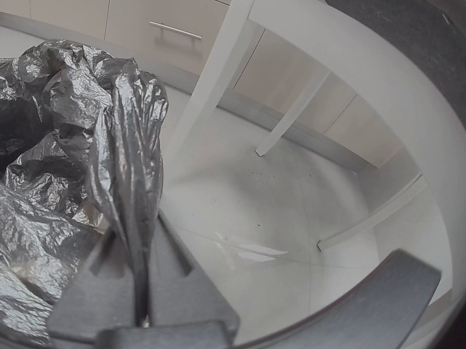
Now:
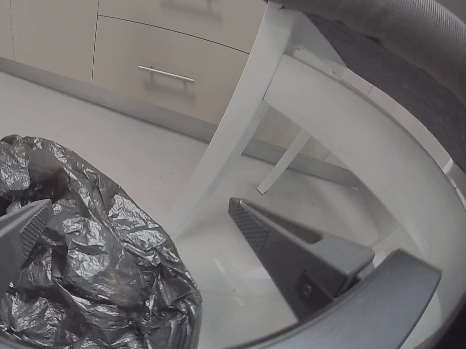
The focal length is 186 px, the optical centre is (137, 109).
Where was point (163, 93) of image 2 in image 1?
[171, 50]
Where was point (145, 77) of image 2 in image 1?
[155, 34]
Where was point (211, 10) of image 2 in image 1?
out of view
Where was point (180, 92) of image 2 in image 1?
[188, 50]
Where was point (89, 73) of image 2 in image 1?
[102, 29]
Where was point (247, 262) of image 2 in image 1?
[240, 216]
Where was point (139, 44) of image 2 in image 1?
[152, 2]
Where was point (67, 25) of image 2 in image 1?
out of view
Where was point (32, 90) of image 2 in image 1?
hidden
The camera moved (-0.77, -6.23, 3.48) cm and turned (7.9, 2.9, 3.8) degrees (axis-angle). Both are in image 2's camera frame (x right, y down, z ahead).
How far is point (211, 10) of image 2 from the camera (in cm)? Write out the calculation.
Same point in image 1: out of view, so can't triangulate
Depth ≈ 39.4 cm
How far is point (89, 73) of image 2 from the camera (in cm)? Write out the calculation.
Same point in image 1: (102, 29)
Lens distortion: too large to triangulate
Depth ≈ 58.8 cm
